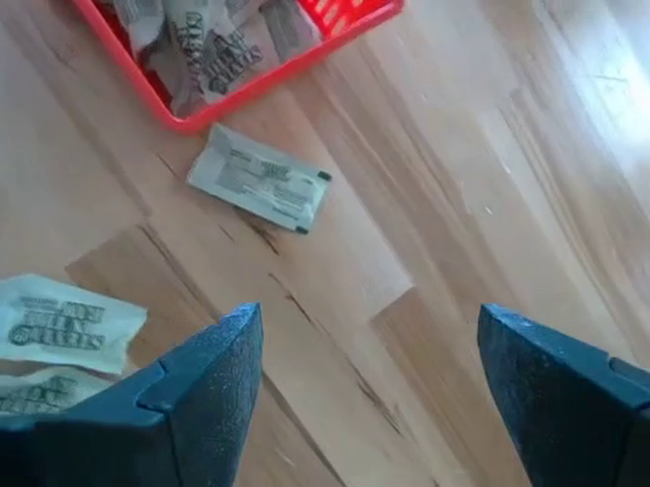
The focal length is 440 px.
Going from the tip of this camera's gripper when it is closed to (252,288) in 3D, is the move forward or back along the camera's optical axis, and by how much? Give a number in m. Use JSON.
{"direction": "forward", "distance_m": 0.104}

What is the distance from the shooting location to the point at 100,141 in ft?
0.652

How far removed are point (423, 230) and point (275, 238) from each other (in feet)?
0.265

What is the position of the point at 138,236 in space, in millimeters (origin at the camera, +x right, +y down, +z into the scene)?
(-84, -3, 200)

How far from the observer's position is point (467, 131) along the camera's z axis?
0.253 metres

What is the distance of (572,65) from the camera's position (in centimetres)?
27.7

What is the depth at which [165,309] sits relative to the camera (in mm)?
201

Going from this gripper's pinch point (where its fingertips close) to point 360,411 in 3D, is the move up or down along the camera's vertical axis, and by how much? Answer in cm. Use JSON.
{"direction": "down", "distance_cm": 6.6}

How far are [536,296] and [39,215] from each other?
0.850 feet

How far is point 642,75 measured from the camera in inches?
11.54

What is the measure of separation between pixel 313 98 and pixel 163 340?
139 millimetres

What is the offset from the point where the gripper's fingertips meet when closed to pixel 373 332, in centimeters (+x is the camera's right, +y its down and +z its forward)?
(1.2, 2.6, 11.9)

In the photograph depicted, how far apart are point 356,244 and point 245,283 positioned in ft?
0.196

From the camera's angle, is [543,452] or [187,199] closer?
[543,452]

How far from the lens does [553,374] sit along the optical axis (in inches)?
2.96

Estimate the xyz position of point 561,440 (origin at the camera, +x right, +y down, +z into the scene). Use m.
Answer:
(0.040, 0.034, 0.074)

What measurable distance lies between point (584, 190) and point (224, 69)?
225 mm

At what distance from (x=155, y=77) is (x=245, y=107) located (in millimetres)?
43

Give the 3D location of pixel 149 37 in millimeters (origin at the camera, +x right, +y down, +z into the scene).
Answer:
(-70, -83, 178)

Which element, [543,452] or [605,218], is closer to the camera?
[543,452]

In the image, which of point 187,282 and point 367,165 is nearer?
point 187,282

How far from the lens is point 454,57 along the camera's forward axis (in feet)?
0.832

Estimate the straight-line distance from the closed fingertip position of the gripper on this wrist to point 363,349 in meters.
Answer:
0.122

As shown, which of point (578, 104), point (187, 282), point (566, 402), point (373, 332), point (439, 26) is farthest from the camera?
point (578, 104)

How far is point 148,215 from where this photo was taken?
0.663 ft

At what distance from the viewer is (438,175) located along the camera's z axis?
245 mm

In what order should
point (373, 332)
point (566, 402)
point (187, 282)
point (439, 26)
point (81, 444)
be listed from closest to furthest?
point (81, 444) < point (566, 402) < point (187, 282) < point (373, 332) < point (439, 26)
